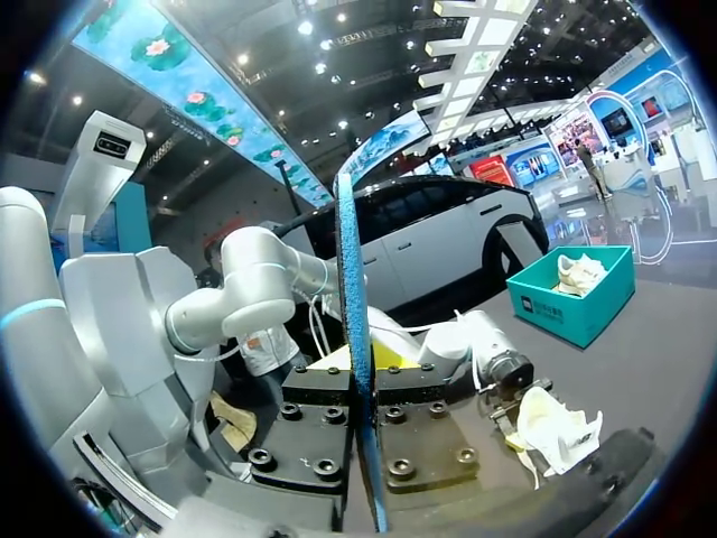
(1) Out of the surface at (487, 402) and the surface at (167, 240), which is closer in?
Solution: surface at (487, 402)
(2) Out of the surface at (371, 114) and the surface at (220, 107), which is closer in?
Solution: surface at (220, 107)
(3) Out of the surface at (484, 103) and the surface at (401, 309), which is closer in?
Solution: surface at (401, 309)
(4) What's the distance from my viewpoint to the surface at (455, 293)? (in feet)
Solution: 8.7
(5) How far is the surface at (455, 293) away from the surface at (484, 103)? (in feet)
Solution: 22.3
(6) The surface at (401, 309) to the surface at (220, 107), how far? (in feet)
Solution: 17.0
